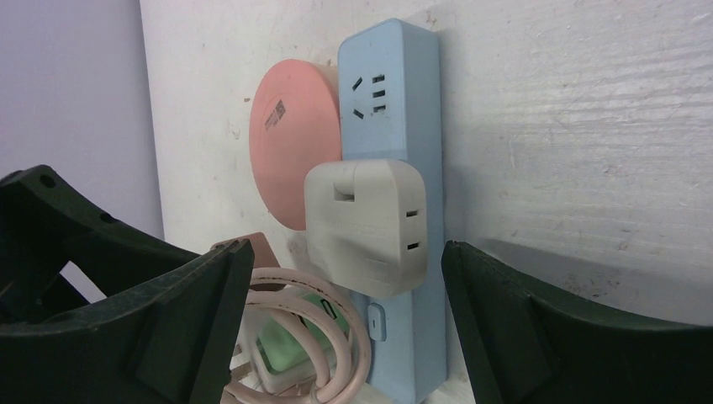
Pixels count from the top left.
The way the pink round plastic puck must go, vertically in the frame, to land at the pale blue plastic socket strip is up.
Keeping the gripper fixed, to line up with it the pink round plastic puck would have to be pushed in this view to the right.
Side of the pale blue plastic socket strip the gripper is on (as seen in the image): left
